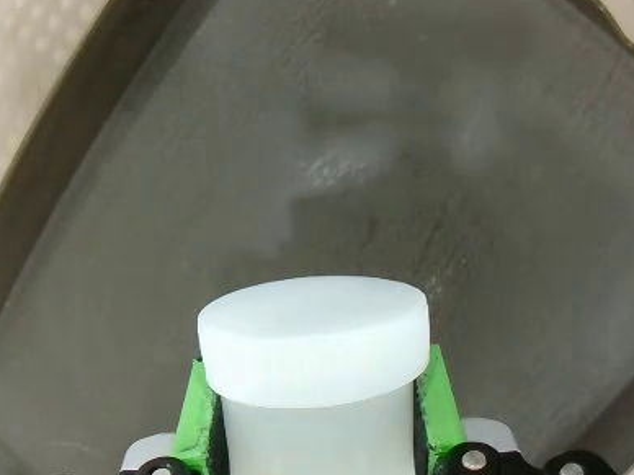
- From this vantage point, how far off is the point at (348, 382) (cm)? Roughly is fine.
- ~11 cm
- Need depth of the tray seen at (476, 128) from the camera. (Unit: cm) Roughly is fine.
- ~23 cm
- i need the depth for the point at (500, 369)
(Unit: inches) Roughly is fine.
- ~9 in
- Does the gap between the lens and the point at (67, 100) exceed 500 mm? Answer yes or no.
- no
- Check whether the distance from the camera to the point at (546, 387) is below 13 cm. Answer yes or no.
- no
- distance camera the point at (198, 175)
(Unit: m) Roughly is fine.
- ~0.25 m
